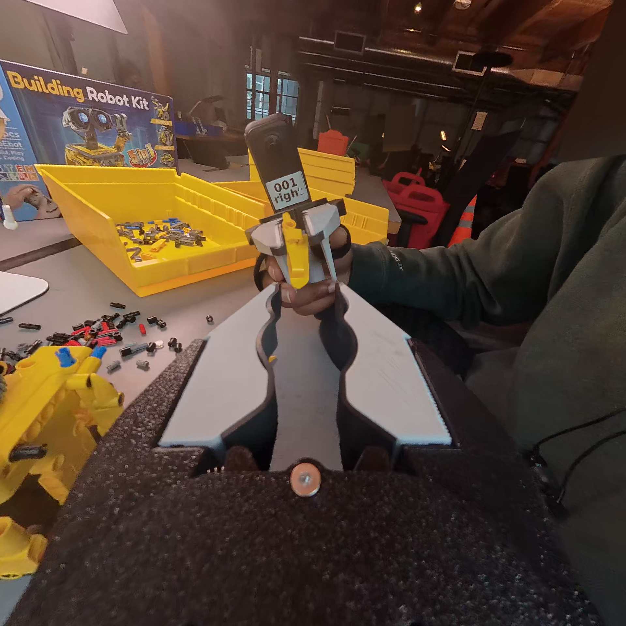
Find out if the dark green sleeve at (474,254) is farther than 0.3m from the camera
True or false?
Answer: true
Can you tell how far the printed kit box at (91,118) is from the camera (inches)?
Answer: 18.6in
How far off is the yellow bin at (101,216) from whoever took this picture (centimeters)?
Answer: 27.6cm
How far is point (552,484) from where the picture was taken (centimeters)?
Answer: 15.8cm
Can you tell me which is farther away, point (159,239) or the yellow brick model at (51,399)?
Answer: point (159,239)
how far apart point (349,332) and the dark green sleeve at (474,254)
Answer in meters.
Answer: 0.340m
